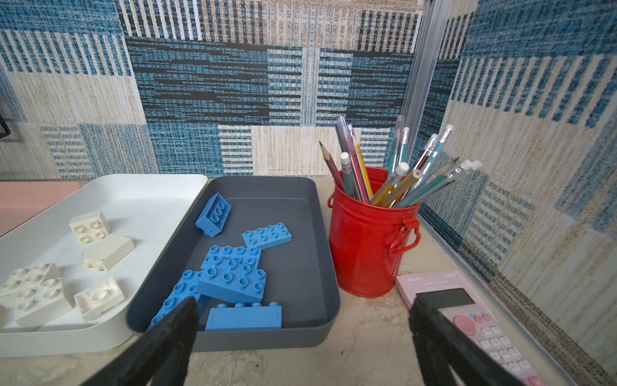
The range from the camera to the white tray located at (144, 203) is 386 mm.
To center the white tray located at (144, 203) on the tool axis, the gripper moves 282 mm left and 105 mm down.
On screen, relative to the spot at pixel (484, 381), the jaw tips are higher.
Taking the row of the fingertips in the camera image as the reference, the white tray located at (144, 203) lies above it.
